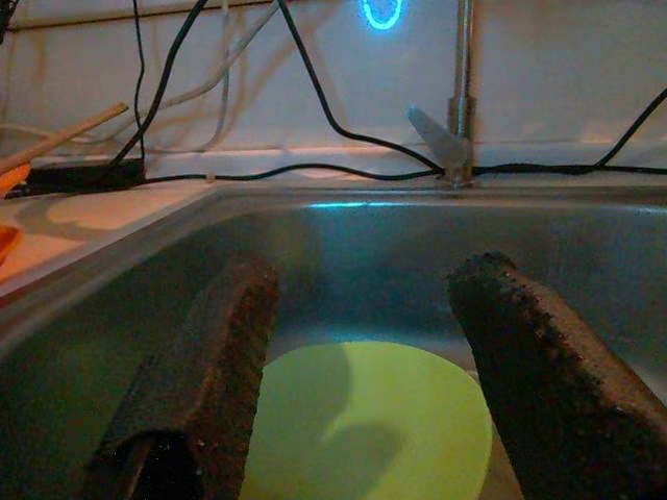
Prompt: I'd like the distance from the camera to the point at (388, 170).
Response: approximately 47 centimeters

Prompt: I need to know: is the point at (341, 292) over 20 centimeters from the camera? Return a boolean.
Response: true

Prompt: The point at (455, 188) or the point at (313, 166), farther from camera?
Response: the point at (313, 166)

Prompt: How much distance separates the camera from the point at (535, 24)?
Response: approximately 41 centimeters

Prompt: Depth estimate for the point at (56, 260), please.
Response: approximately 30 centimeters

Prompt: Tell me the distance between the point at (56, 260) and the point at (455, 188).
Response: approximately 35 centimeters

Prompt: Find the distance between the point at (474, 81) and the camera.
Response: approximately 44 centimeters

